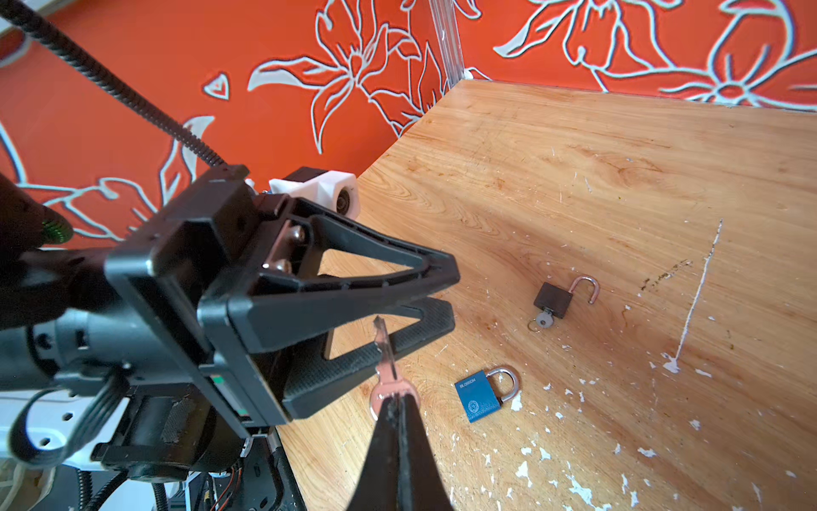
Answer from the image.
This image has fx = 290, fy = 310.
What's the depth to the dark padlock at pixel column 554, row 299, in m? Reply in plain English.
It's about 0.322m away.
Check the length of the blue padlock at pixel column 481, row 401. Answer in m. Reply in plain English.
Approximately 0.063m.
